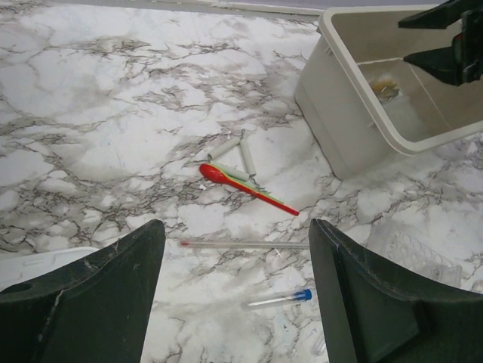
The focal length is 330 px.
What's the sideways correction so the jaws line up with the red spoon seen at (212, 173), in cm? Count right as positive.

-4.5

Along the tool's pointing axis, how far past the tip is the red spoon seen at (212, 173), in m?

0.200

